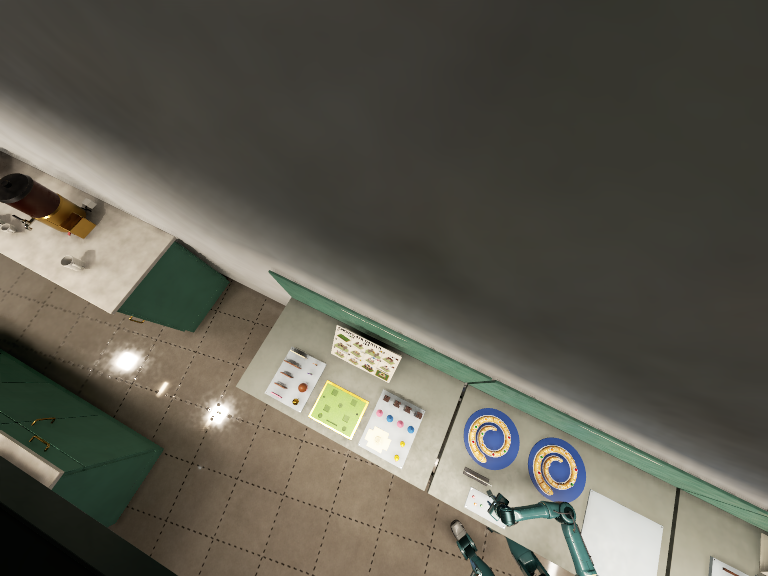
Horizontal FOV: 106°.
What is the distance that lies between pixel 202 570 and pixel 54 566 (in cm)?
256.1

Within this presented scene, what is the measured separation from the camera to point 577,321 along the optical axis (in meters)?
0.61

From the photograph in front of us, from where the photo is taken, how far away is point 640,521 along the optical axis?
1.64 meters

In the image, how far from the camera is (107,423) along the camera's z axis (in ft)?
7.81

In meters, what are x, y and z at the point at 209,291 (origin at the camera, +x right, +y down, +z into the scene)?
(-1.644, 0.033, 2.757)

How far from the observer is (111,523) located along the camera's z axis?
2.26 meters

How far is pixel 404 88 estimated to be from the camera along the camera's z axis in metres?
0.33

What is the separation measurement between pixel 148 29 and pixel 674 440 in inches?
68.45

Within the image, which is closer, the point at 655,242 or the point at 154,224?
the point at 655,242

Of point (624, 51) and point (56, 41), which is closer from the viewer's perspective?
point (624, 51)

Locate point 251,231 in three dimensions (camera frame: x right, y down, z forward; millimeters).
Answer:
(-511, -218, 1129)

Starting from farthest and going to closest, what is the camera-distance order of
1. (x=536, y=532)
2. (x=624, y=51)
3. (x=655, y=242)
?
(x=536, y=532), (x=655, y=242), (x=624, y=51)

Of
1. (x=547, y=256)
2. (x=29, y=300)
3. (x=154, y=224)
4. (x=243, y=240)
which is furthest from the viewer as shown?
(x=29, y=300)

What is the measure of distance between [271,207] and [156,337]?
9.128ft

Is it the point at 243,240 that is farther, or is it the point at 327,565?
the point at 327,565

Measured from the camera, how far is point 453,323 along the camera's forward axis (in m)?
0.99

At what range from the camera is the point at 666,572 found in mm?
1589

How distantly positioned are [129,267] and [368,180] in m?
2.34

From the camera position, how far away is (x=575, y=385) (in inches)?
38.68

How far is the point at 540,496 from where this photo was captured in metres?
1.68

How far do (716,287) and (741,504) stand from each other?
5.971 feet

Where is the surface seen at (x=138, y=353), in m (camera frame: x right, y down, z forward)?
(-2.292, 0.611, 2.732)

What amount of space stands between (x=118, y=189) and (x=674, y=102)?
7.187ft
